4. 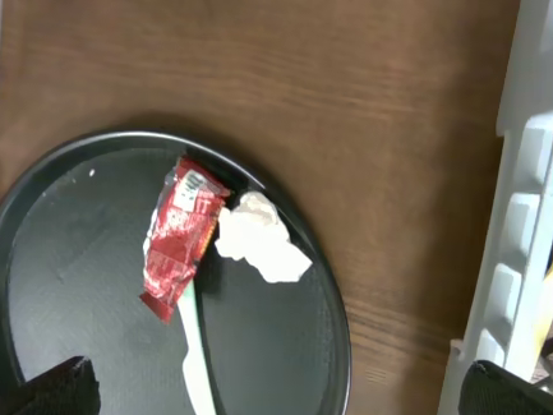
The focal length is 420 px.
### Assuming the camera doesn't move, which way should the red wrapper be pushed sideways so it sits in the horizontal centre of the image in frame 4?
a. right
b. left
a

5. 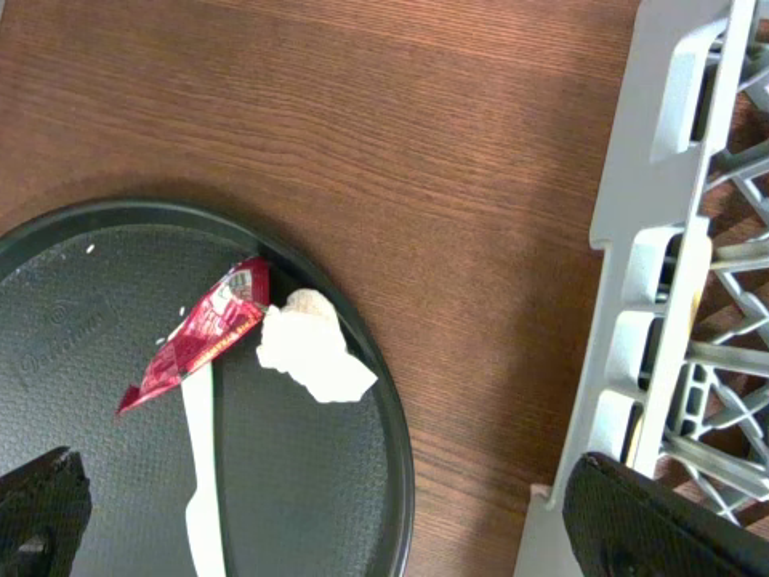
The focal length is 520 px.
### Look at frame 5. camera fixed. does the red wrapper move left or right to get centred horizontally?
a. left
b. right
b

